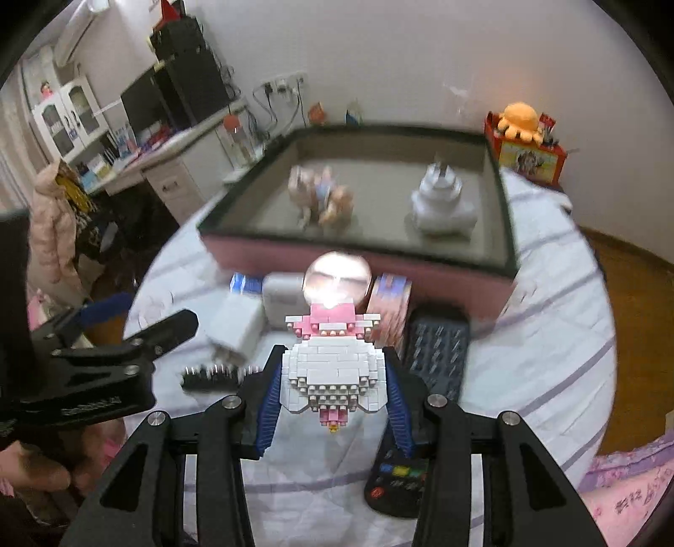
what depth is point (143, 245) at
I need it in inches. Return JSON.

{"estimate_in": 55.9}

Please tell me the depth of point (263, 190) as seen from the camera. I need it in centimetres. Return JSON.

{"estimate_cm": 32.0}

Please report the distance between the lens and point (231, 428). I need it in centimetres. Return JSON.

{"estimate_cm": 6.7}

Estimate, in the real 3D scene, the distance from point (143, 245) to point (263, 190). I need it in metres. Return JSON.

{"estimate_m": 1.629}

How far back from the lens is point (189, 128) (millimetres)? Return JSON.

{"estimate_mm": 885}

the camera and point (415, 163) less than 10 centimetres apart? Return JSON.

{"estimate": false}

